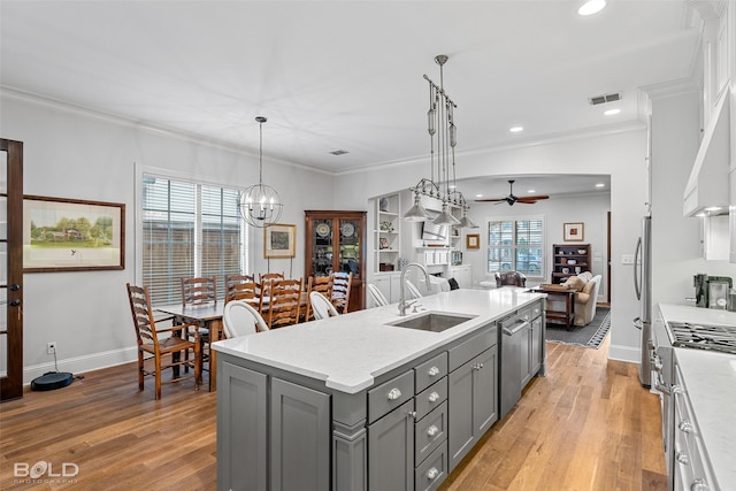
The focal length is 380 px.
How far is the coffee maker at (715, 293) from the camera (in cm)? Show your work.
Edge pixels: (694, 289), (732, 289)
Actual size ≈ 30.6 cm
Size in pixels = 732 − 694 = 38 px
Distance = focal length × actual size / size in pixels = 380 × 30.6 / 38 = 306.0 cm
